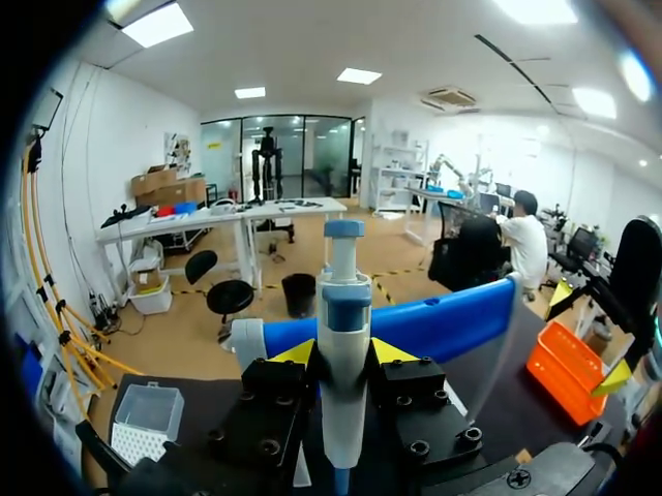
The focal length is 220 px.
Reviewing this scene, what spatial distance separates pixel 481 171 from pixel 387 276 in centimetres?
224.9

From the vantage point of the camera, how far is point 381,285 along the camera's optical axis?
207.4 cm

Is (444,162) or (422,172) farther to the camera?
(422,172)

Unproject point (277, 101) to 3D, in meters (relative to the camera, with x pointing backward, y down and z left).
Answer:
(-4.077, -3.724, 1.516)

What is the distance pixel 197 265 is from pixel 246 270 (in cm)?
55.0

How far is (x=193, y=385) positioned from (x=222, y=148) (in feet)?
18.806

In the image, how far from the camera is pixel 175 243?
7.571 ft

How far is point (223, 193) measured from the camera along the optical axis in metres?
4.849

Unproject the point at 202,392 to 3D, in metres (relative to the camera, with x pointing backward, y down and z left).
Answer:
(-0.292, 0.250, 0.260)

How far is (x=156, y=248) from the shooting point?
78.61 inches

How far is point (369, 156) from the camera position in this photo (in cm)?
433.8

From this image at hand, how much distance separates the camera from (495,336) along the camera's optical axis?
0.203 m

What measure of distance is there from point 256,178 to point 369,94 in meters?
2.993

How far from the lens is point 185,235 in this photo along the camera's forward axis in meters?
2.382

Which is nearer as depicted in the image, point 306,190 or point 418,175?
point 418,175

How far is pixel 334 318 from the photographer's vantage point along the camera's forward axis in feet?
0.290
